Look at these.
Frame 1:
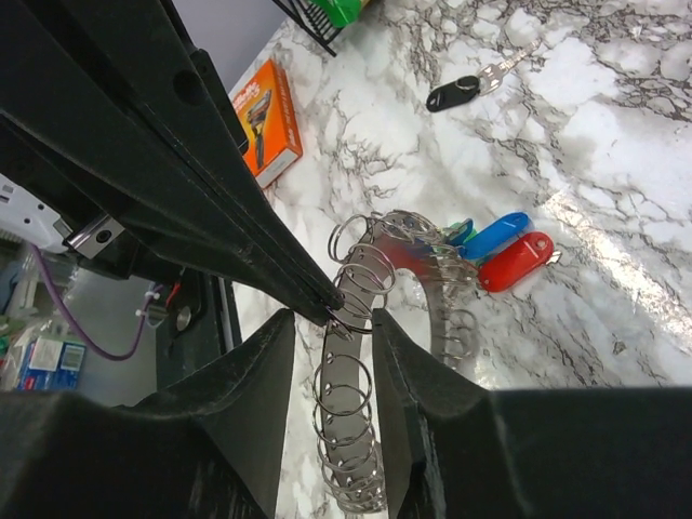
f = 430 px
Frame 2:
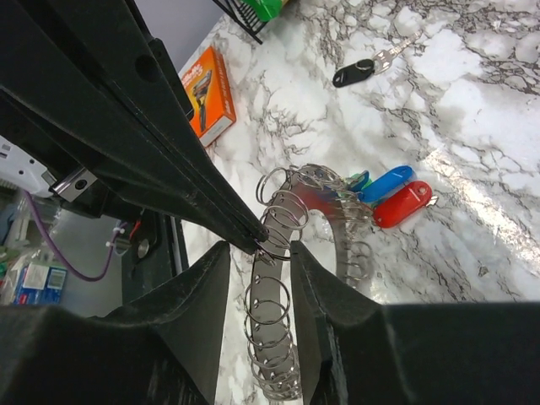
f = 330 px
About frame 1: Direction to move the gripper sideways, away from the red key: left.
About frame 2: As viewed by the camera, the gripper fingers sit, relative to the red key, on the left.
